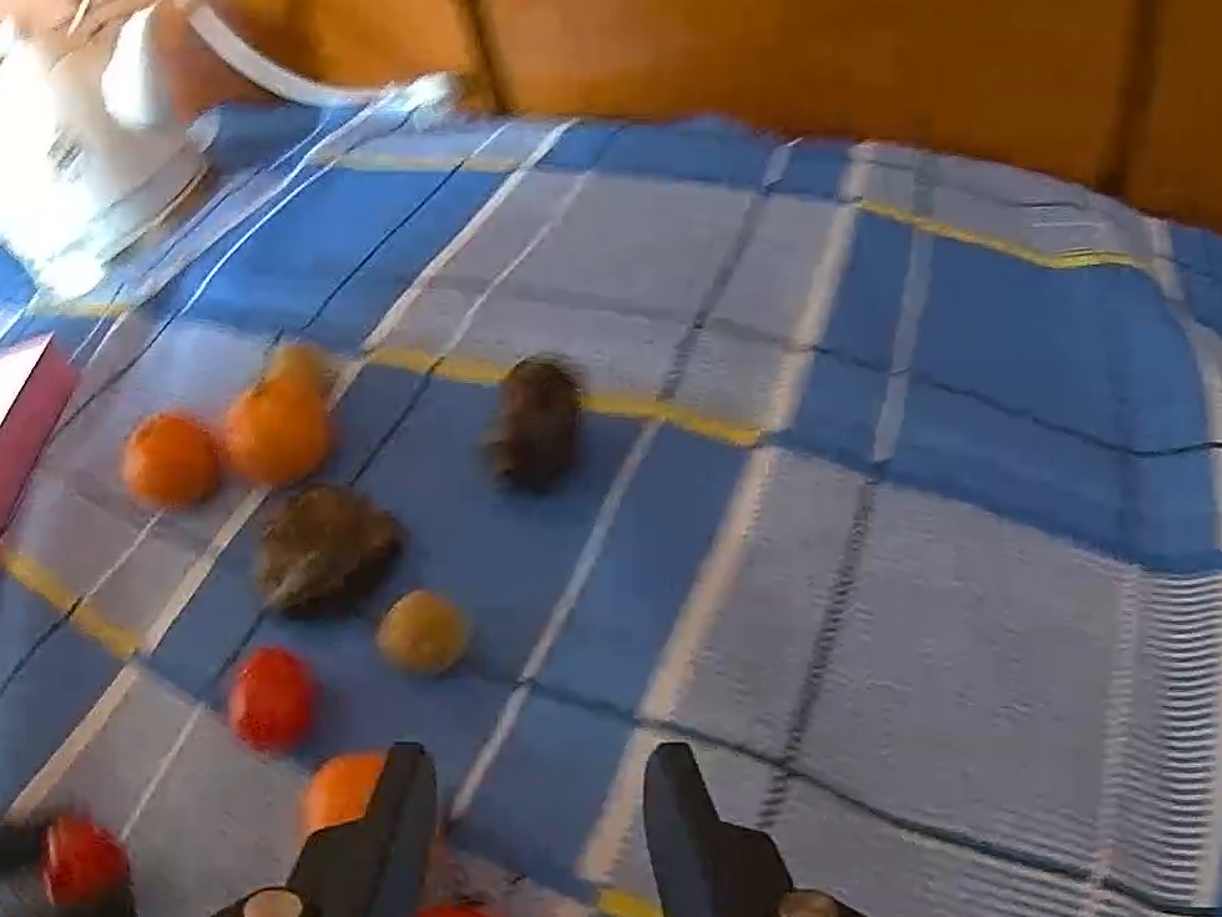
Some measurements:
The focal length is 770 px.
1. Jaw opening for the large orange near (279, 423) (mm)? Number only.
39
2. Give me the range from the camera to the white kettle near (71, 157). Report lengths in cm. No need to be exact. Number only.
36
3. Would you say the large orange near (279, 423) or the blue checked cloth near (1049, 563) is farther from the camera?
large orange
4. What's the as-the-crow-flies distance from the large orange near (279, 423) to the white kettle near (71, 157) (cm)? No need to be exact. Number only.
30
